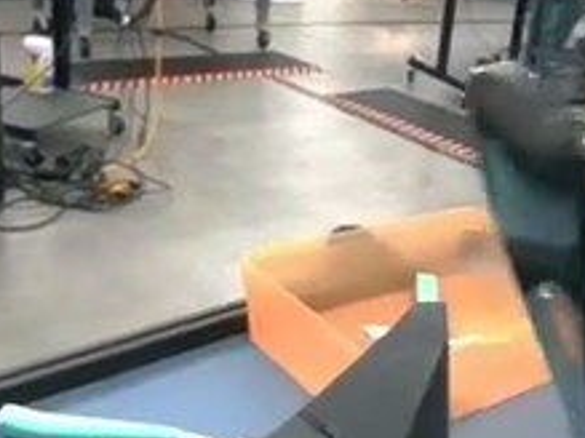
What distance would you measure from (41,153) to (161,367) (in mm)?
2856

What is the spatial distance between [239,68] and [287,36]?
0.84 m

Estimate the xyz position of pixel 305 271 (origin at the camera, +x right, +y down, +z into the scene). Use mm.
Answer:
(13, 41, 699)

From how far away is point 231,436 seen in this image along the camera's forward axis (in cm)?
56.9

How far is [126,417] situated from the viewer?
22.95 inches

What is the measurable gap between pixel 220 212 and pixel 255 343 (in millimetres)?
2429

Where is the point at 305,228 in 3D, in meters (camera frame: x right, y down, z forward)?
(0.057, 0.030, 3.011)

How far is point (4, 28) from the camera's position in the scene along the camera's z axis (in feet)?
13.60

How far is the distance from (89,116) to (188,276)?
1.34 metres

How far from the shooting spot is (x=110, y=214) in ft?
9.84

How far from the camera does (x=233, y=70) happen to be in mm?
4842

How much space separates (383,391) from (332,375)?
1.675 feet

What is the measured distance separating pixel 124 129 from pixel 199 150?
0.35 m

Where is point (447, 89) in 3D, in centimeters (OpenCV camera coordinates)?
(89.7, -74.7, 490.0)

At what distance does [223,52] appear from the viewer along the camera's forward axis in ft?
16.62

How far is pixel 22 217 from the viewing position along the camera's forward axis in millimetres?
2953

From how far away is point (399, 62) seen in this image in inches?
208.75

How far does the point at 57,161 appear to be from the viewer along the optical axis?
3329 mm
